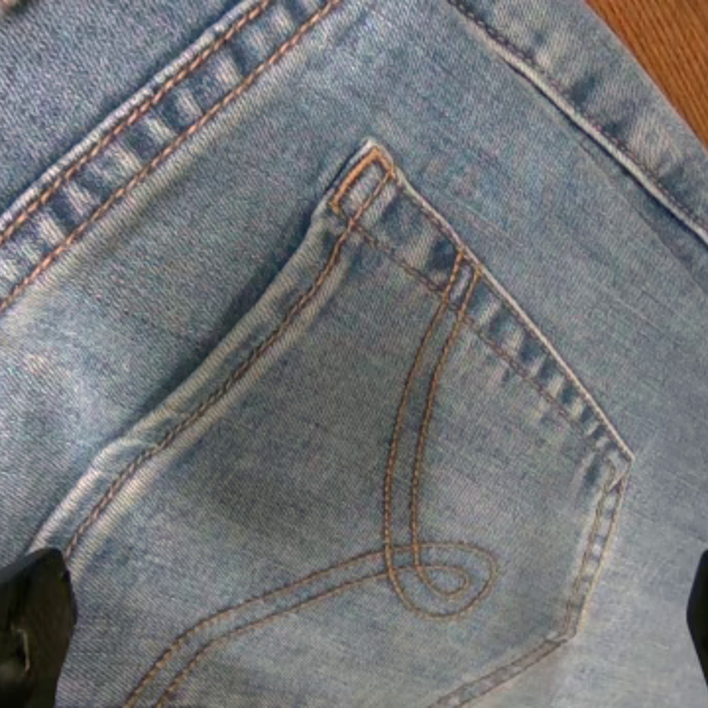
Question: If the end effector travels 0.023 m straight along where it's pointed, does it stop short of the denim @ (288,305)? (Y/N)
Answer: Y

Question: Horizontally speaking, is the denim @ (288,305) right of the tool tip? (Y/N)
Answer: N

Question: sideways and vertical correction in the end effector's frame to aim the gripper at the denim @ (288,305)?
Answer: left: 0.019 m, up: 0.025 m

